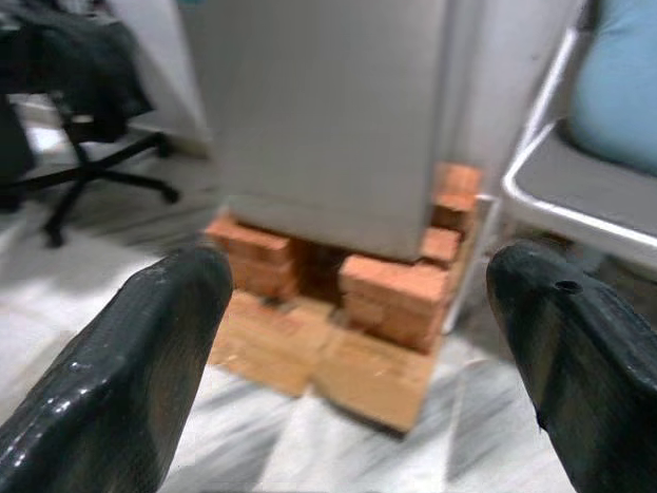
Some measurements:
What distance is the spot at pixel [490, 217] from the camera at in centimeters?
about 88.8 centimeters
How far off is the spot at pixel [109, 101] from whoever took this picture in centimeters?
about 105.5 centimeters
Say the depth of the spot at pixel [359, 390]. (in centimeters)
about 87.4 centimeters
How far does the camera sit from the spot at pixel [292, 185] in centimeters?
about 85.6 centimeters
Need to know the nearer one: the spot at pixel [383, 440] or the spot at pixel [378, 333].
the spot at pixel [383, 440]
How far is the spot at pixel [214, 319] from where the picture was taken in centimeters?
about 9.5 centimeters
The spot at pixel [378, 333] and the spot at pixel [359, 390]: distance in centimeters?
about 14.2 centimeters
